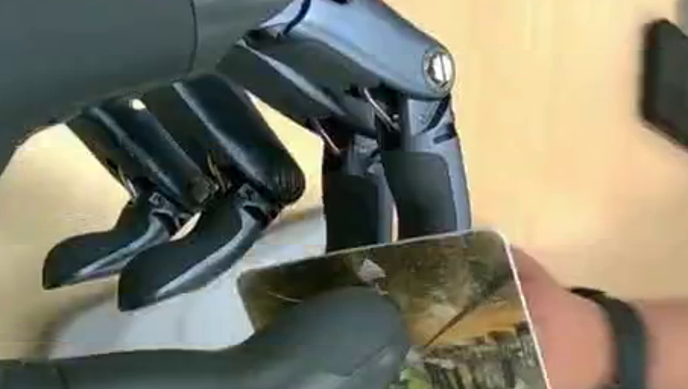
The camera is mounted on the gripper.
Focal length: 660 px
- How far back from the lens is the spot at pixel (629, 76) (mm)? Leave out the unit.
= 438
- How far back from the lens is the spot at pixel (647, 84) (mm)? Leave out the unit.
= 450
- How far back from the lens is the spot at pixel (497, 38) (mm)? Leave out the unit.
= 355
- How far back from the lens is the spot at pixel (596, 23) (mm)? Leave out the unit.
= 415
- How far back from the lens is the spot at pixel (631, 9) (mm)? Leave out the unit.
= 443
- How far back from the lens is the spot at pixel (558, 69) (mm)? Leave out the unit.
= 387
